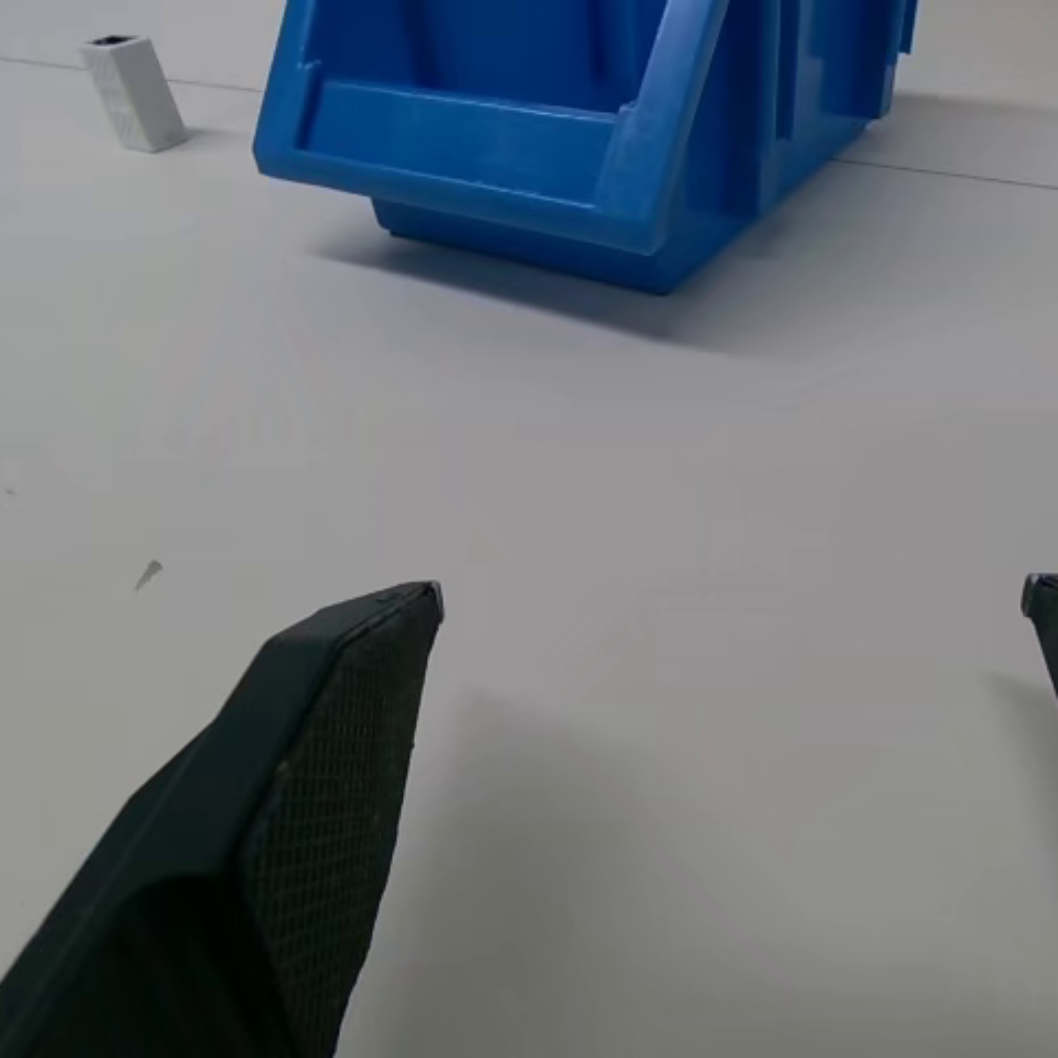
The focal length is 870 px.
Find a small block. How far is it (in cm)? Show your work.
Position in the image: (135, 91)
Opposite edges: (103, 105), (166, 80)
Size in pixels = sqrt((166 - 103)^2 + (105 - 80)^2) = 68 px
True size: about 2.4 cm
Distance from the camera = focal length * true size / size in pixels = 870 * 2.4 / 68 = 30.7 cm
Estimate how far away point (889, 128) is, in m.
0.29
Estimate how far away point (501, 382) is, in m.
0.19
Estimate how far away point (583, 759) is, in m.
0.11
